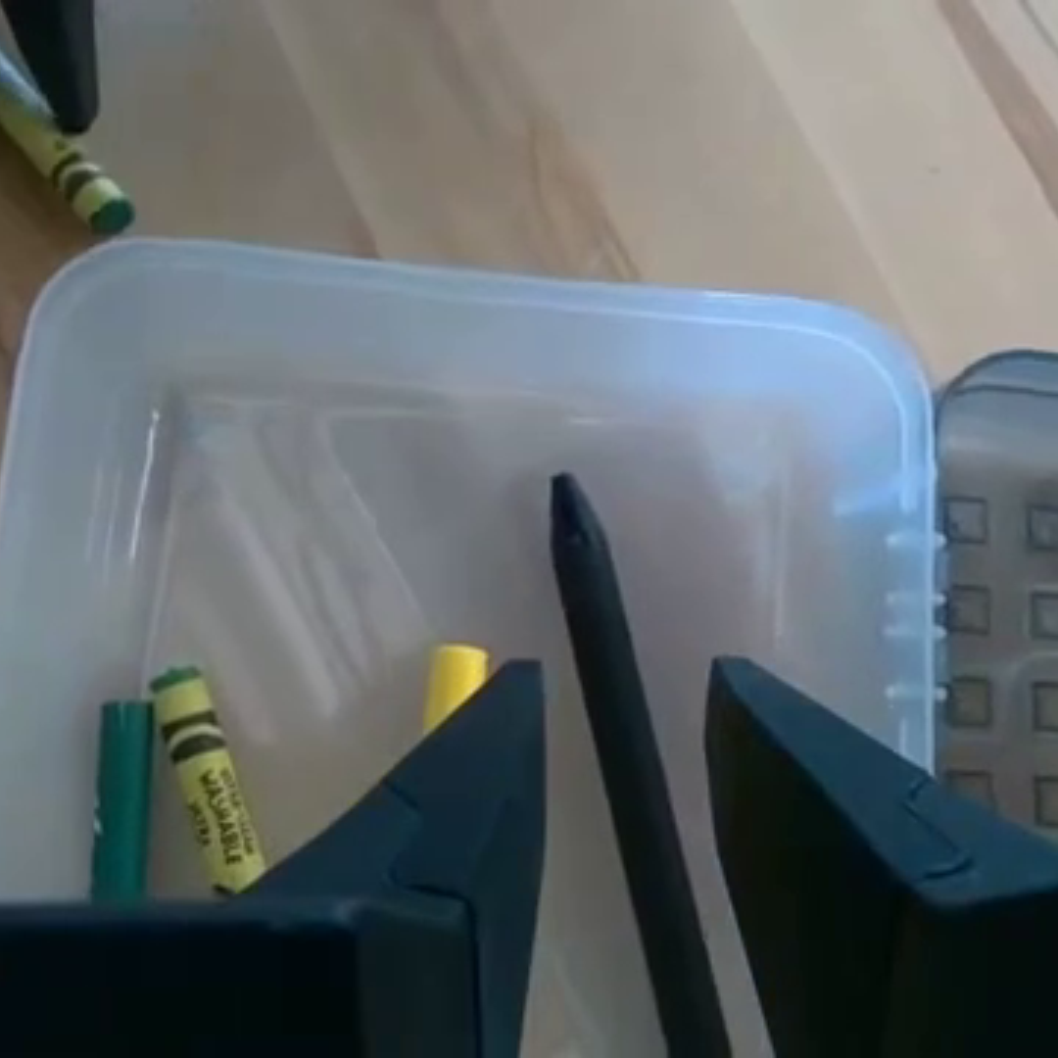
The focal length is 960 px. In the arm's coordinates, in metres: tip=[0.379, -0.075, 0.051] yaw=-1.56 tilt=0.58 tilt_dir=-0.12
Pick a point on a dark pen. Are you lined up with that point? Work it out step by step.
Dark pen: at (592, 633)
Going straight down, the gripper lands at: (559, 709)
Error right in the picture ≈ 0.005 m
Error up in the picture ≈ 0.013 m
Picture right, in the arm's axes = (cos(yaw), sin(yaw)) = (cos(-1.56), sin(-1.56)) = (0.011, -1.000)
Picture up, in the arm's axes = (-sin(yaw), cos(yaw)) = (1.000, 0.011)
Move = error right × picture right + error up × picture up = 0.005 × (0.011, -1.000) + 0.013 × (1.000, 0.011) = (0.013, -0.005) m
Target = tip + move = (0.379, -0.075) + (0.013, -0.005) = (0.392, -0.080) m
Length of the move = √(0.013² + (-0.005)²) = 0.014 m
Lined up (within 0.02 m)? 0.014 < 0.02, so yes
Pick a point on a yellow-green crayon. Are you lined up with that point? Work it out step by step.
Yellow-green crayon: at (201, 771)
Going straight down, the gripper lands at: (559, 709)
Error right in the picture ≈ -0.058 m
Error up in the picture ≈ -0.010 m
Picture right, in the arm's axes = (cos(yaw), sin(yaw)) = (cos(-1.56), sin(-1.56)) = (0.011, -1.000)
Picture up, in the arm's axes = (-sin(yaw), cos(yaw)) = (1.000, 0.011)
Move = error right × picture right + error up × picture up = -0.058 × (0.011, -1.000) + (-0.010) × (1.000, 0.011) = (-0.011, 0.058) m
Target = tip + move = (0.379, -0.075) + (-0.011, 0.058) = (0.368, -0.017) m
Length of the move = √((-0.011)² + 0.058²) = 0.059 m
Lined up (within 0.02 m)? 0.059 ≥ 0.02, so no
